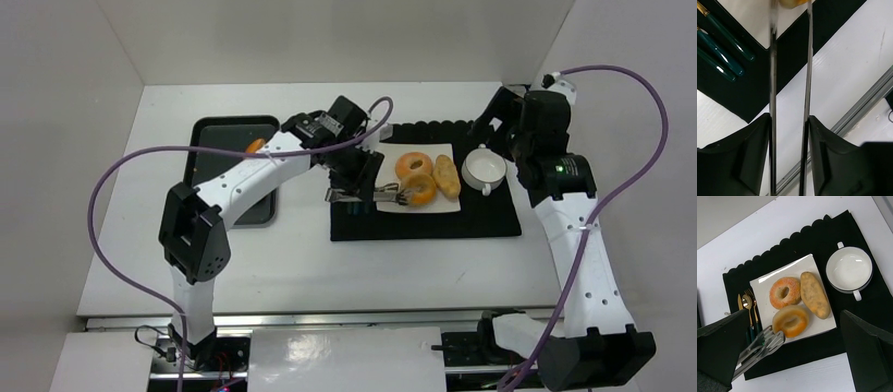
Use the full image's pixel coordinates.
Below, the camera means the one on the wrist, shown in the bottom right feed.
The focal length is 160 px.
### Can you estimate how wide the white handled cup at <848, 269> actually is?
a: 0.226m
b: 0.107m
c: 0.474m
b

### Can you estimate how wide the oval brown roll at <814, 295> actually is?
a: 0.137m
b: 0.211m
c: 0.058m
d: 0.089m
c

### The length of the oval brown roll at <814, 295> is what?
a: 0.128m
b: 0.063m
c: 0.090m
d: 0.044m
a

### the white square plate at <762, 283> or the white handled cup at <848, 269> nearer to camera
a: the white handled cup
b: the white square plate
a

